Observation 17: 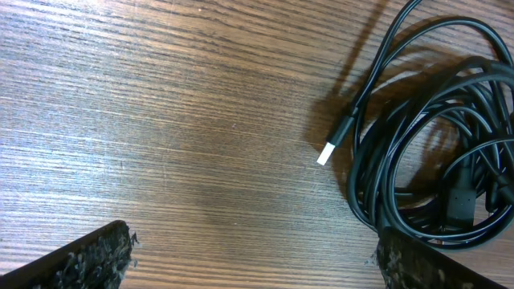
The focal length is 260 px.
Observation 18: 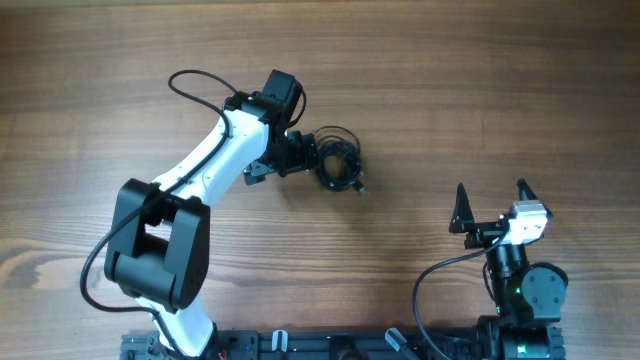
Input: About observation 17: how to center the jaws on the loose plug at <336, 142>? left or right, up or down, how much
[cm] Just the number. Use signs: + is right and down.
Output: [4.2, -1.4]
